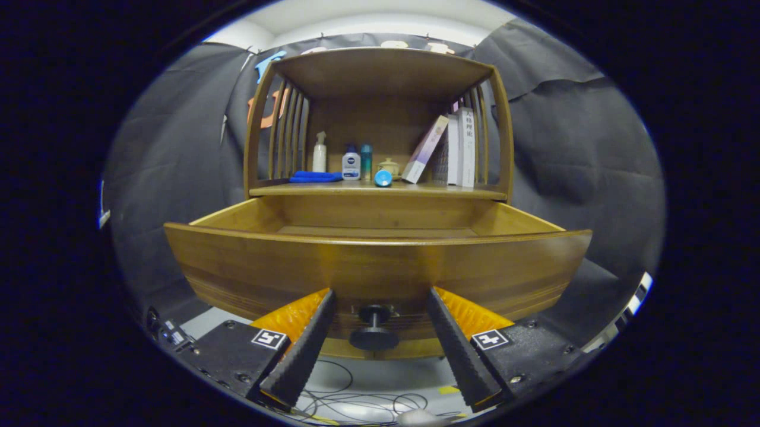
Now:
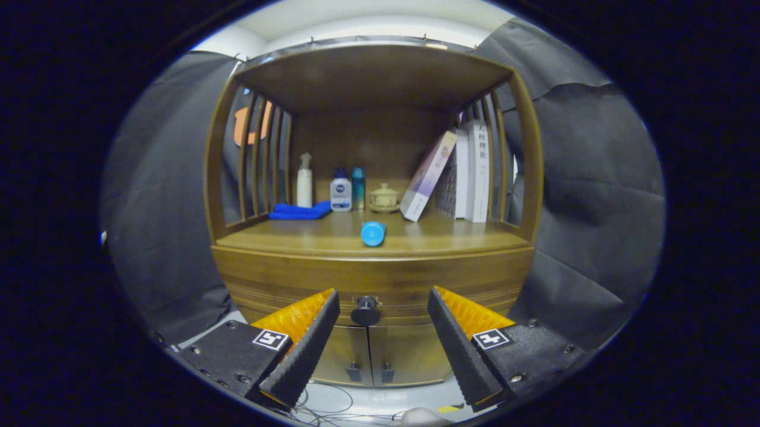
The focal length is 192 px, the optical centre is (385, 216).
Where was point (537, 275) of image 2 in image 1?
hidden
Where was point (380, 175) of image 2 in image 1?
[385, 151]
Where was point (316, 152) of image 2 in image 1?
[330, 131]
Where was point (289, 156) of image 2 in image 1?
[306, 134]
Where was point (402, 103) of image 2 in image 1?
[405, 93]
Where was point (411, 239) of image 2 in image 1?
[412, 187]
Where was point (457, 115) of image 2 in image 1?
[452, 103]
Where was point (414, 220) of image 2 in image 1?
[414, 182]
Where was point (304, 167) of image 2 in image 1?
[319, 143]
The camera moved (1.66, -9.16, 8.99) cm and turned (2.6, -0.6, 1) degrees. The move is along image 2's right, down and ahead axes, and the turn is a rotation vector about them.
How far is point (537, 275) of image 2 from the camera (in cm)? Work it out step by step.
Same point in image 1: hidden, so can't triangulate
Depth ≈ 60.0 cm
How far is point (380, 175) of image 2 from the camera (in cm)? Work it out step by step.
Same point in image 1: (385, 151)
Lens distortion: too large to triangulate
Depth ≈ 55.8 cm
